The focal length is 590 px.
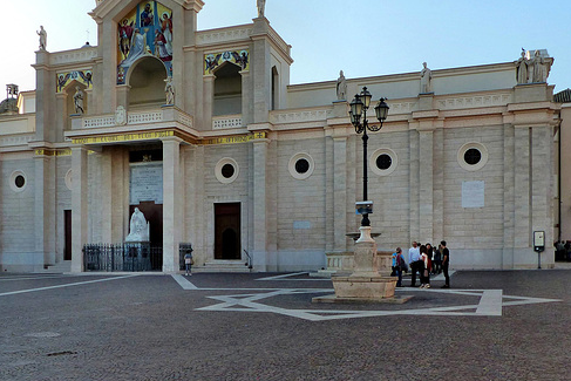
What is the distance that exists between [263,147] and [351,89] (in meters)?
6.25

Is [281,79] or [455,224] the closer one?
[455,224]

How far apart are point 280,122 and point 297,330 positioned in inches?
916

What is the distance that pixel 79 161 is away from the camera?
3361cm

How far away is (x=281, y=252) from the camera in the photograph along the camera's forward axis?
32.7 meters

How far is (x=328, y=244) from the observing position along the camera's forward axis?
32.0 meters

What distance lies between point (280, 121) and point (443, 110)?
28.4 ft

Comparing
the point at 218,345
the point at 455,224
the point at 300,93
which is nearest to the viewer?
the point at 218,345

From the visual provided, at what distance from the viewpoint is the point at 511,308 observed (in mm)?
13297

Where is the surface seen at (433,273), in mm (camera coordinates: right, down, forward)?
(6118, 3448, 25121)

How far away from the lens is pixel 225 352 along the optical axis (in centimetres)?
865

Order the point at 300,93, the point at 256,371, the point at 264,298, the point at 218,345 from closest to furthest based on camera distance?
the point at 256,371 → the point at 218,345 → the point at 264,298 → the point at 300,93

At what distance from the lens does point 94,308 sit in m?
14.4

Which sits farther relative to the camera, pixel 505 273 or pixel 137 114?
pixel 137 114

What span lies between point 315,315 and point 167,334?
3433mm

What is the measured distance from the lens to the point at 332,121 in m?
31.8

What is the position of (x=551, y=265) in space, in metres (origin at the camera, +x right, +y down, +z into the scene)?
(12.62, 3.55, 29.00)

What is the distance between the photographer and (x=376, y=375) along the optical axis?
7.12 meters

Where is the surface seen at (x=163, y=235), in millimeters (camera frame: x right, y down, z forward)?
(-6529, 2380, 31621)

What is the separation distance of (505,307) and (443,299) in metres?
2.17

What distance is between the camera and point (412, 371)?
7366 mm

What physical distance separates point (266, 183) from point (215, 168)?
3361 mm

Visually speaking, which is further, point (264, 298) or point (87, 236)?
point (87, 236)
